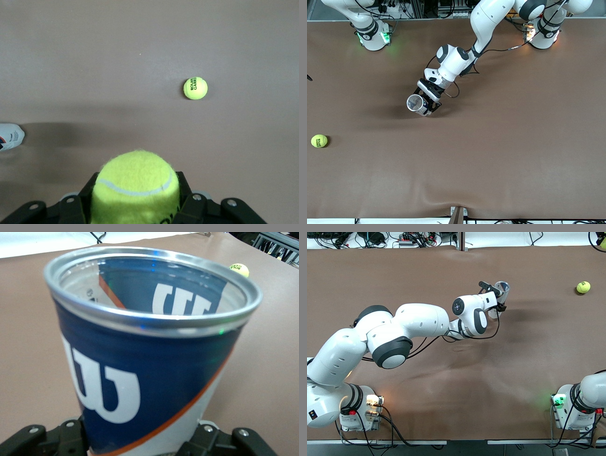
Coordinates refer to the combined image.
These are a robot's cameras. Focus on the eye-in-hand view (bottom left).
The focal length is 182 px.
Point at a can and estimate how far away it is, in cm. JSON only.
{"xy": [149, 348], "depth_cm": 6.6}
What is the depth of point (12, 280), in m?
0.387
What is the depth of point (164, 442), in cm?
9.0
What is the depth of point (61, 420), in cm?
22.8
